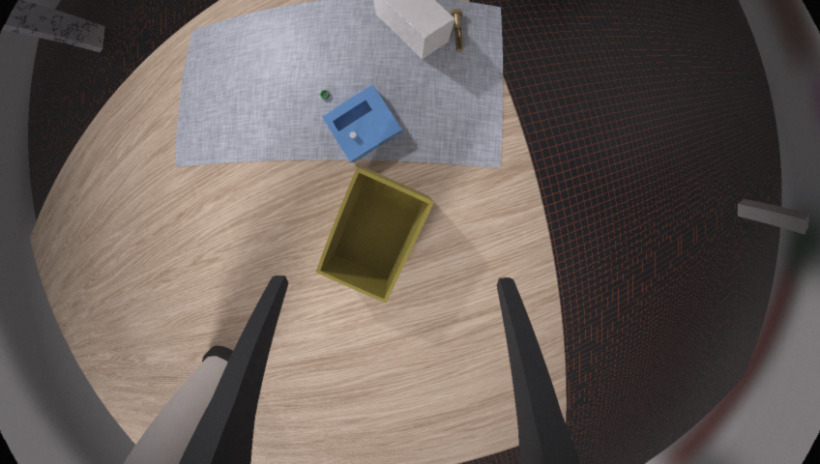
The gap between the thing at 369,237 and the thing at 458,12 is 16.1 cm.
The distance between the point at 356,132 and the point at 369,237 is 11.2 cm.
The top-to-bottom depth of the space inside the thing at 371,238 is 5.6 cm.
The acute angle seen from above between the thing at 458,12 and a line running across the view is 89°.
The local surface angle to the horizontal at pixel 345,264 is 89°.
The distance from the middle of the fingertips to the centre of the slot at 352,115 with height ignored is 11.0 cm.
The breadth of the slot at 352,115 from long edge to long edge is 1.3 cm.
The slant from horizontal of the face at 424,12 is 0°.
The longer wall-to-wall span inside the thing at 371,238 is 9.8 cm.
